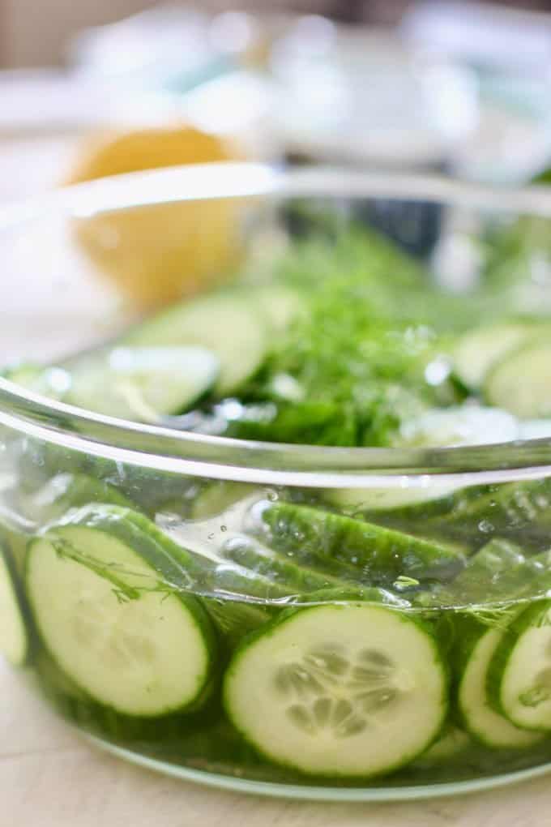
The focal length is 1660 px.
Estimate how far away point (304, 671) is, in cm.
34.6
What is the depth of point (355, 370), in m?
0.466
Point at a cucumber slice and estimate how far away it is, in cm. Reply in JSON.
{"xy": [339, 691], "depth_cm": 34.8}
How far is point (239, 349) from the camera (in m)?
0.468
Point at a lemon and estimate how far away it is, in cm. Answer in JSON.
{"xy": [160, 231], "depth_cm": 57.0}
